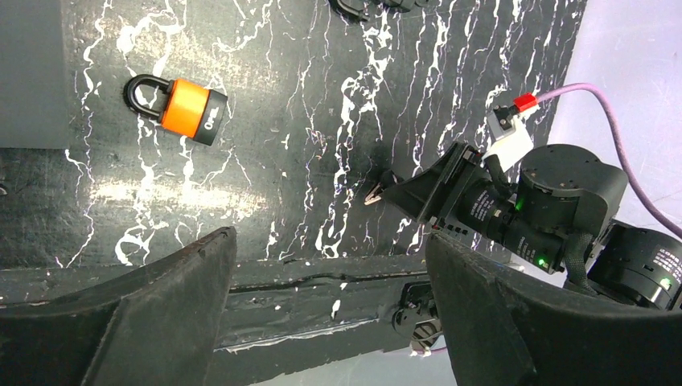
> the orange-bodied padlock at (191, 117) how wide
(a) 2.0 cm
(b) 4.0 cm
(b) 4.0 cm
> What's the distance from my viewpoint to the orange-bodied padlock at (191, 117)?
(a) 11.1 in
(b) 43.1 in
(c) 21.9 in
(a) 11.1 in
